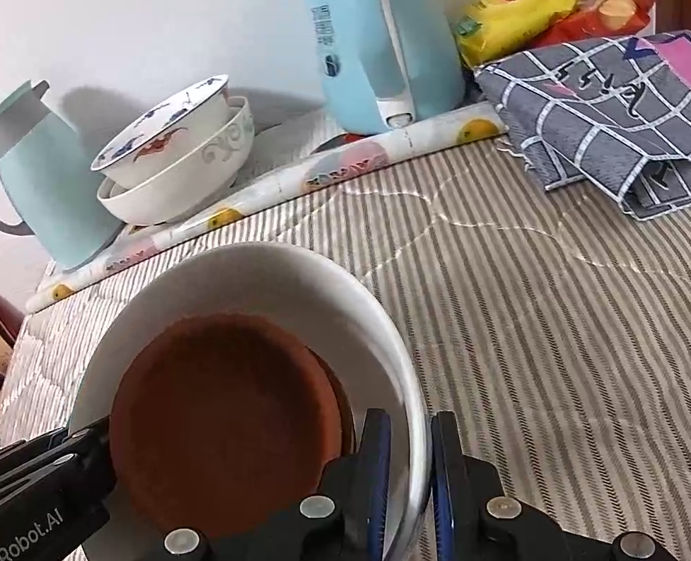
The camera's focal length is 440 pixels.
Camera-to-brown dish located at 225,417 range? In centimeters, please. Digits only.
12.3
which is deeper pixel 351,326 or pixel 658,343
pixel 658,343
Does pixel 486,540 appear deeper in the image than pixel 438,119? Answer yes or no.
No.
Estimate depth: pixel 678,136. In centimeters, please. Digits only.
25.8
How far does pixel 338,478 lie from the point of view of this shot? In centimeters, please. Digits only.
8.7
